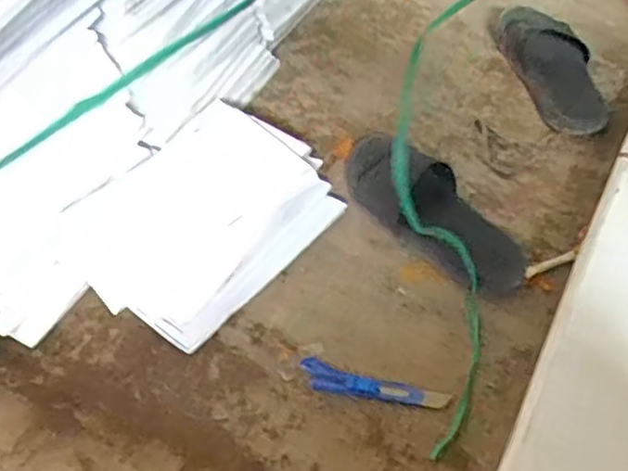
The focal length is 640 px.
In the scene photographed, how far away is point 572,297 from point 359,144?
371mm

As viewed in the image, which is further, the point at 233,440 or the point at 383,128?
the point at 383,128

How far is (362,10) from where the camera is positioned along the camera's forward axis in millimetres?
1136

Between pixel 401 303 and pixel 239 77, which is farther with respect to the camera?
pixel 239 77

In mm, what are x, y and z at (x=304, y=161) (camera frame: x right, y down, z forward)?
(-11, -86, 749)

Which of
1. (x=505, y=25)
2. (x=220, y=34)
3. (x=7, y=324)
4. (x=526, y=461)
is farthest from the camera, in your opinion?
(x=505, y=25)

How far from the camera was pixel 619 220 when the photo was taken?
0.76m

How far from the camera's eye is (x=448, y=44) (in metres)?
1.12

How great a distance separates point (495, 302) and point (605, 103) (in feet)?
1.39

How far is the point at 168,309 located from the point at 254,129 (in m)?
0.24

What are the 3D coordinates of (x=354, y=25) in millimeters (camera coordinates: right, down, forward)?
(70, -358, 1097)

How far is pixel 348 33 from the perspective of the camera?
1.08 metres

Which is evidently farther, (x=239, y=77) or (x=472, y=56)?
(x=472, y=56)

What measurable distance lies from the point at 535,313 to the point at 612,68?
1.652 ft

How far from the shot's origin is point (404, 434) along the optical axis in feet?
2.17

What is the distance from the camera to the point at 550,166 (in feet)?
2.97

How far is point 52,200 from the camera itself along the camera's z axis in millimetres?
741

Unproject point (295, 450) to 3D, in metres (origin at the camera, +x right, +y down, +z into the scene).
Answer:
(-0.019, 0.218, 0.655)

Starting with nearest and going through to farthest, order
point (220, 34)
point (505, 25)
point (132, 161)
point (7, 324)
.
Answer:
point (7, 324) → point (132, 161) → point (220, 34) → point (505, 25)

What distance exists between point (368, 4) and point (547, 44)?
31.6 cm

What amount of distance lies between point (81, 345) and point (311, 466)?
29.9cm

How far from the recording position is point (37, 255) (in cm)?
69.9

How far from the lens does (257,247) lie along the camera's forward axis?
0.74 m
